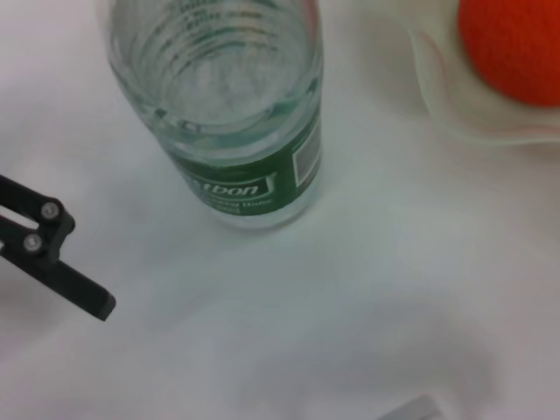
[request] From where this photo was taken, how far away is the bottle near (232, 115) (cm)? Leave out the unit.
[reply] 13.9
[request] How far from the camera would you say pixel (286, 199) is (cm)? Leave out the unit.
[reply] 20.5
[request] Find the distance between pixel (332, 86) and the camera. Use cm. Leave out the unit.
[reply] 25.9
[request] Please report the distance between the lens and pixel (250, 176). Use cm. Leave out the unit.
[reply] 17.2
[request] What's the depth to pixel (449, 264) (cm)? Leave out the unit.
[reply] 22.9
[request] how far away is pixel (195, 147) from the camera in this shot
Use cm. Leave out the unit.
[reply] 15.1
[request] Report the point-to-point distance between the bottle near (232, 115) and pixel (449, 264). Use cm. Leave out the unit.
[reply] 13.2
